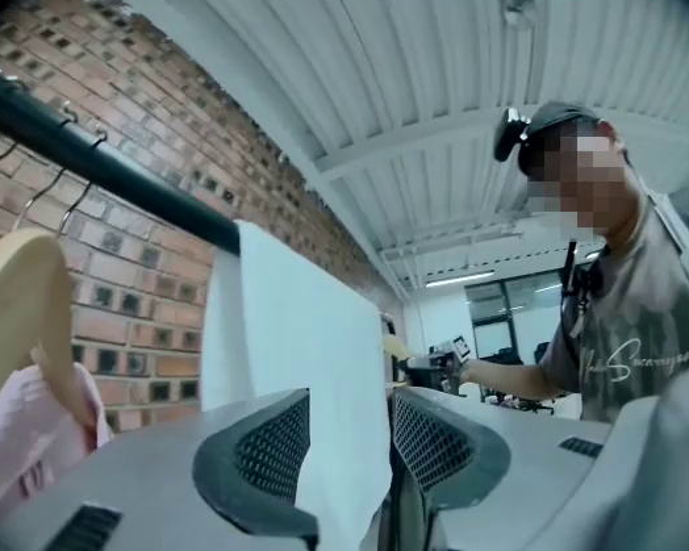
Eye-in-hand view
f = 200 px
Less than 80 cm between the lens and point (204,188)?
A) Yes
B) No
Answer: A
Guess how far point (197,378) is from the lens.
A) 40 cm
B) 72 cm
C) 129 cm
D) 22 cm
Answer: A
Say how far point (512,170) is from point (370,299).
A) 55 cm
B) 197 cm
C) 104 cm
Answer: B
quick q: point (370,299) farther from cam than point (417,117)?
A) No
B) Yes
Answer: B
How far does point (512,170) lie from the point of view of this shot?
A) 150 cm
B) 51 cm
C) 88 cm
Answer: A
